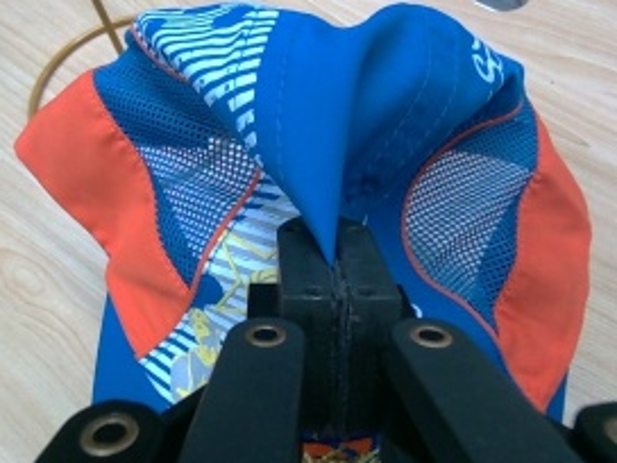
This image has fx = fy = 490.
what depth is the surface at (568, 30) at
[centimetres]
I'd estimate 36.5 centimetres.
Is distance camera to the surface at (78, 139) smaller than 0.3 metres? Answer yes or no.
yes
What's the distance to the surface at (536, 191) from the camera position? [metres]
Estimated at 0.137 metres.
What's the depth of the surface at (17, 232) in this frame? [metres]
Maybe 0.301 metres.
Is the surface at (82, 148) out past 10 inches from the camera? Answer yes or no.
no
